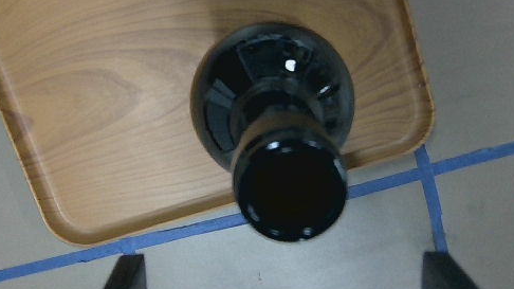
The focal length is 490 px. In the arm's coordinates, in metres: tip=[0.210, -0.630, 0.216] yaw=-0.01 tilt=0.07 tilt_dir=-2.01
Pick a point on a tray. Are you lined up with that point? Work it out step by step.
Tray: at (93, 26)
Spot straight below the gripper: (267, 119)
Error right in the image ~ -0.129 m
Error up in the image ~ 0.071 m
Image right, in the arm's axes = (cos(yaw), sin(yaw)) = (cos(-0.01), sin(-0.01)) = (1.000, -0.010)
Image up, in the arm's axes = (-sin(yaw), cos(yaw)) = (0.010, 1.000)
Move = error right * image right + error up * image up = -0.129 * (1.000, -0.010) + 0.071 * (0.010, 1.000) = (-0.128, 0.072) m
Goal = tip + move = (0.210, -0.630) + (-0.128, 0.072) = (0.082, -0.558) m
Distance to move = sqrt((-0.128)**2 + 0.072**2) = 0.147 m
Lined up (within 0.02 m)? 0.147 >= 0.02, so no
